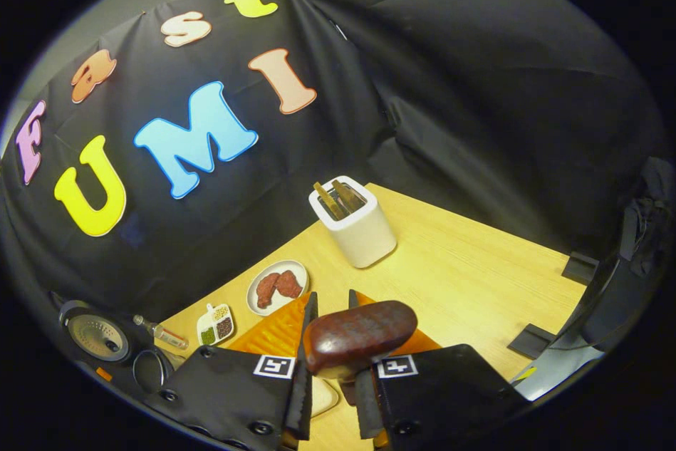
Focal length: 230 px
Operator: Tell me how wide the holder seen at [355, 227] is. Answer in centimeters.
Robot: Around 12.3 centimeters
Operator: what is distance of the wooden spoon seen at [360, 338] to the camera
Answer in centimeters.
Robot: Around 6.4 centimeters
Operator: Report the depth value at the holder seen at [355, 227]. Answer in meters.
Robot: Around 0.460 meters
